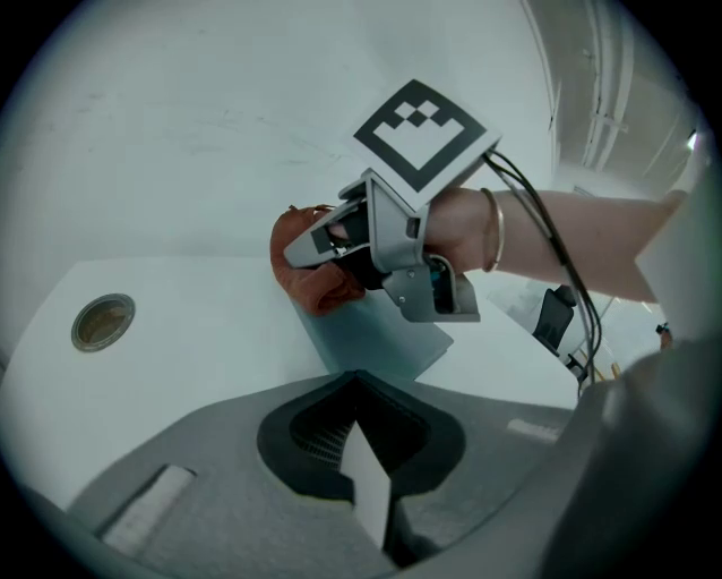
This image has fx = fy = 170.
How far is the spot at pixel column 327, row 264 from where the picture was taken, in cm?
13.6 centimeters
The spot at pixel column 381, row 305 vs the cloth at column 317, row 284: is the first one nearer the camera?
no
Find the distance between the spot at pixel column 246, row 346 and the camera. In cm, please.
11.4 centimeters
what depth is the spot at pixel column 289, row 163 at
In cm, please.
19.0 centimeters
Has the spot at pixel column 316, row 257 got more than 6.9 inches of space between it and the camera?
no
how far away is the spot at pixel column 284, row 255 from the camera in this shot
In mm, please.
170 millimeters
